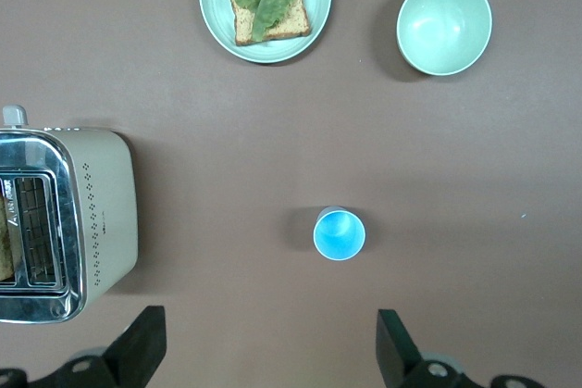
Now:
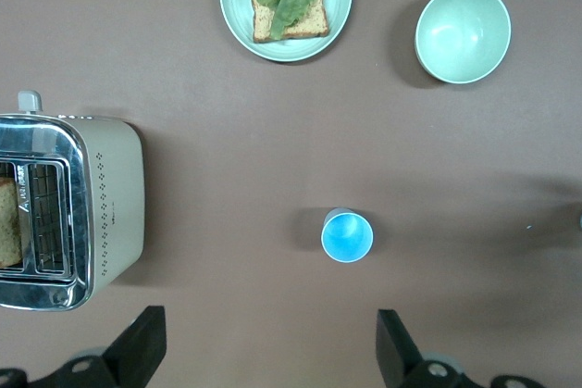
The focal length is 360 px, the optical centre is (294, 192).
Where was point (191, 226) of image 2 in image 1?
[184, 232]
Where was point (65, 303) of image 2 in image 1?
[59, 314]
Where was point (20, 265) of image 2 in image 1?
[12, 279]
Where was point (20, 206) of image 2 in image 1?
[9, 220]
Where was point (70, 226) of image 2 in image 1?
[60, 237]
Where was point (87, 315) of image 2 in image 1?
[83, 325]
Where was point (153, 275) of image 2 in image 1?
[149, 283]
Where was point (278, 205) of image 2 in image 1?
[270, 206]
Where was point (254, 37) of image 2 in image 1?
[237, 40]
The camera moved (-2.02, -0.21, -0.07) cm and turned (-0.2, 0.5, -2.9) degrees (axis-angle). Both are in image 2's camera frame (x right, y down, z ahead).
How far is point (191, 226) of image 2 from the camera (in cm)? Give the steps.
Match in image 1: (184, 232)
Lens distortion: small
Without the rotation = (184, 232) rotated by (0.2, -0.5, 2.9) degrees = (179, 225)
Parallax in x = 179 - 191 = -12 px
Pixels from centre = 179 - 294 = -115 px
Depth = (focal length * move right - pixels from centre * move ahead) / parallax = (360 * (-2.02) - (-115) * (-0.07)) / (-12) = (-727.2 - 8.05) / (-12) = -735.25 / (-12) = 61.3 cm
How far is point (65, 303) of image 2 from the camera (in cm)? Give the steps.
Match in image 1: (59, 314)
Lens distortion: small
Without the rotation = (59, 314) rotated by (0.2, -0.5, 2.9) degrees = (49, 301)
Parallax in x = 49 - 65 = -16 px
Pixels from centre = 49 - 294 = -245 px
Depth = (focal length * move right - pixels from centre * move ahead) / parallax = (360 * (-2.02) - (-245) * (-0.07)) / (-16) = (-727.2 - 17.15) / (-16) = -744.35 / (-16) = 46.5 cm
